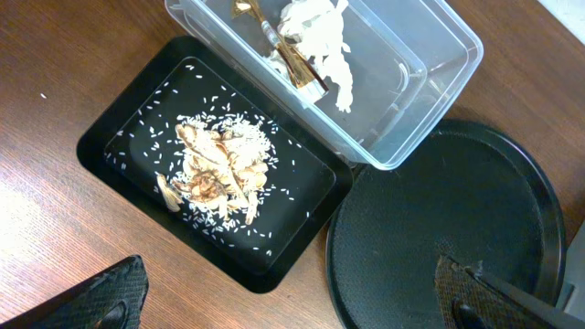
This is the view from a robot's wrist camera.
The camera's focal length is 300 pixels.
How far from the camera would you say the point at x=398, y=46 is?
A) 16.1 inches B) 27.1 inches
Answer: A) 16.1 inches
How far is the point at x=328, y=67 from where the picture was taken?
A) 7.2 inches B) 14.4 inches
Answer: B) 14.4 inches
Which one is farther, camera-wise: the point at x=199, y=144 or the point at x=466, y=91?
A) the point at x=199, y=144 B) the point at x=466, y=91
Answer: B) the point at x=466, y=91
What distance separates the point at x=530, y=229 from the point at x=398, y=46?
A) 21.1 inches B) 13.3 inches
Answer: B) 13.3 inches
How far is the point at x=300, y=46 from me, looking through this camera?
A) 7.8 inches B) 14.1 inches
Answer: B) 14.1 inches
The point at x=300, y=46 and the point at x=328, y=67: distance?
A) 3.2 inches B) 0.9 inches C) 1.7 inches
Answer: C) 1.7 inches
